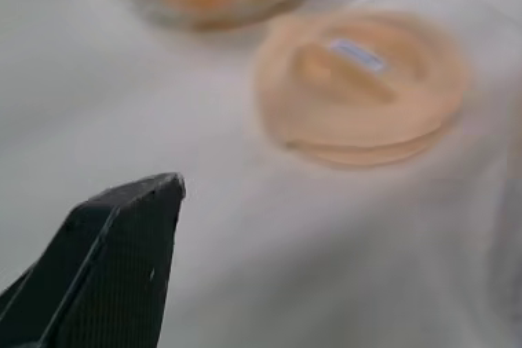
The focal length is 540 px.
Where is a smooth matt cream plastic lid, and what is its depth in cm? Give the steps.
Location: (360, 87)
Edges: (255, 88), (467, 88)
Apparent size = 467 − 255 = 212 px
True size ≈ 13.2 cm
Distance from the camera = focal length × true size ÷ apparent size = 540 × 13.2 ÷ 212 = 33.6 cm
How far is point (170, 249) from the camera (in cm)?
9.4
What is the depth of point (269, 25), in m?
0.393
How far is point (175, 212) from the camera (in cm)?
9.7
